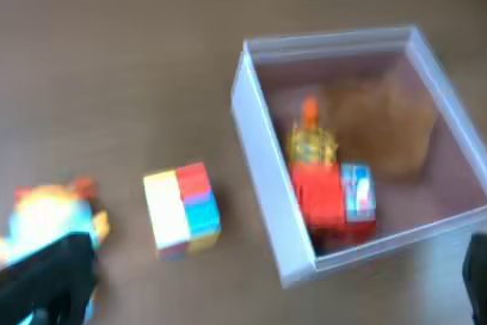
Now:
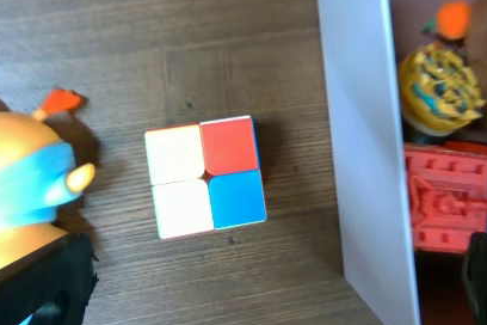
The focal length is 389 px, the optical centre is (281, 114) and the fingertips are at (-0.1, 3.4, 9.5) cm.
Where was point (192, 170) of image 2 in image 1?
[173, 198]
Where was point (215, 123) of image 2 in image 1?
[183, 168]
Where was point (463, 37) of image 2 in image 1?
[317, 116]
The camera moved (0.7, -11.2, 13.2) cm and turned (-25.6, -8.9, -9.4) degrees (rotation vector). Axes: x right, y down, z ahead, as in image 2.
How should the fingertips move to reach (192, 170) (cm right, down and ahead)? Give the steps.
Match in image 1: (173, 198)
Lens distortion: small
With the camera's turn undone = (173, 198) rotated by (25.6, 8.9, 9.4) degrees = (238, 8)
Parallax in y = 8 - 170 = -162 px
Pixels from centre = 8 - 114 = -106 px
Depth = (focal length * move down - pixels from centre * move ahead) / parallax = (389 * (-11.2) - (-106) * 13.2) / (-162) = (-4356.8 - (-1399.2)) / (-162) = -2957.6 / (-162) = 18.3 cm
Right of the camera = (x - centre x) * depth / focal length = (192 - 281) * 18.3 / 389 = -4.2 cm
Down from the camera = (y - centre y) * depth / focal length = (170 - 114) * 18.3 / 389 = 2.6 cm
From the fingertips = (right, down, depth) - fingertips = (-4.2, 2.6, 18.3) - (-0.1, 3.4, 9.5) = (-4.1, -0.8, 8.8) cm
Between the fingers? no
